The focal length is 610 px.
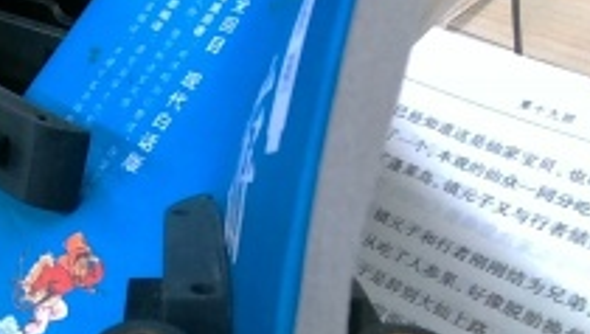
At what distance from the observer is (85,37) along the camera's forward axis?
0.565 ft

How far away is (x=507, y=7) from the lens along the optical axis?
34.4 centimetres

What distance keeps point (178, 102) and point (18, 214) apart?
0.179 feet

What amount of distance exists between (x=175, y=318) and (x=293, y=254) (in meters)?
0.018

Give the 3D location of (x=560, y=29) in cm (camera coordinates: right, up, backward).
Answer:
(12.3, 6.4, -32.2)

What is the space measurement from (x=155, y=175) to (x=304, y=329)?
9.3 centimetres

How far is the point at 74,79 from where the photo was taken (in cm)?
16.5

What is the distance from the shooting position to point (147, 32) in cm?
16.7

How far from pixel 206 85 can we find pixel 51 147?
42 mm

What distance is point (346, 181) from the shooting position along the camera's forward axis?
73mm

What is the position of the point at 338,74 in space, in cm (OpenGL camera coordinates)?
(0.5, 1.1, -7.4)

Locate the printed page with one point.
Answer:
[571, 223]

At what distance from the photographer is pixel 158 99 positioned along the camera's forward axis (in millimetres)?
158

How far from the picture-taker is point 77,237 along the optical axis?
0.153 metres

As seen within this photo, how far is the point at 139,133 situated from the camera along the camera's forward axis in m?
0.154
